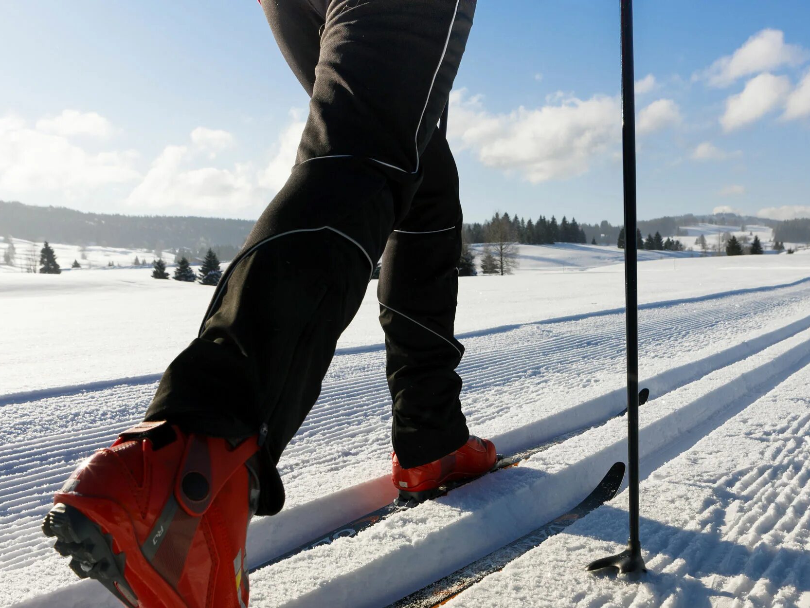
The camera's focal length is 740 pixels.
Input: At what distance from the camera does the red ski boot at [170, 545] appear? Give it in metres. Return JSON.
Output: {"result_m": 0.760}
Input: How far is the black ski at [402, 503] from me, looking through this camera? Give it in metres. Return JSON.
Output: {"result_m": 1.394}
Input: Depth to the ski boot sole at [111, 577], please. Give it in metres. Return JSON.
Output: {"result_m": 0.739}
